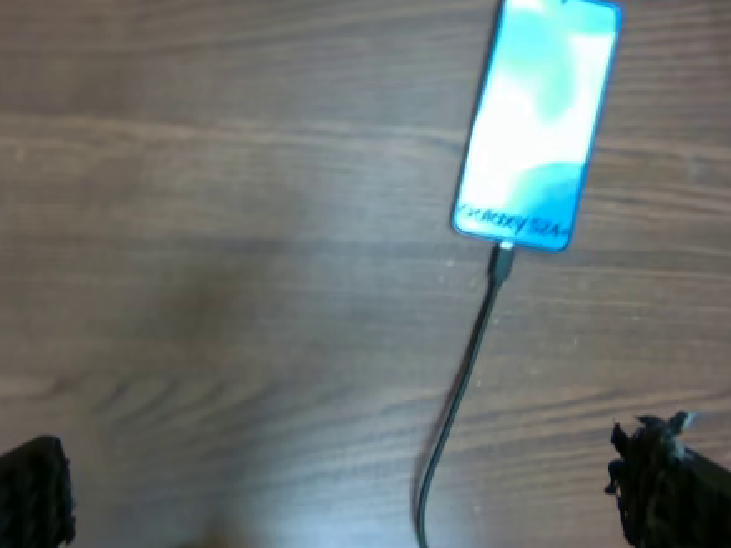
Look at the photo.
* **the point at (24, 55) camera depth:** 12 inches.
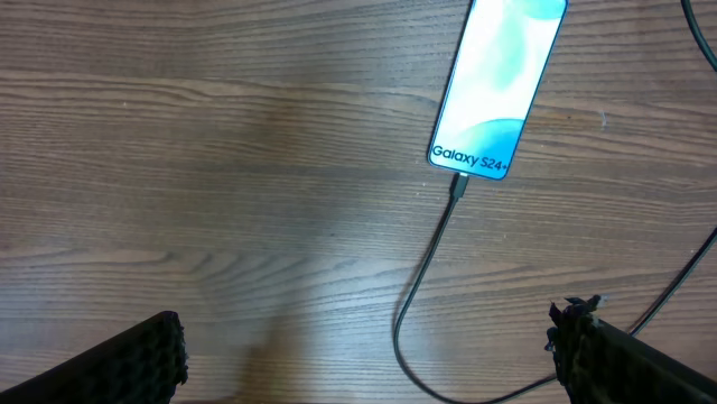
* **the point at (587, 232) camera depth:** 14 inches.
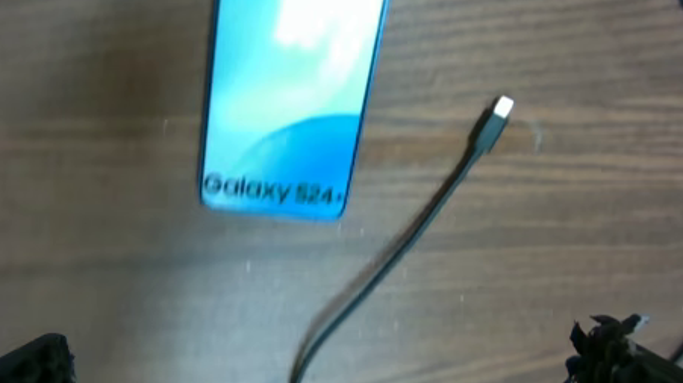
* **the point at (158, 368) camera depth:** 11 inches.
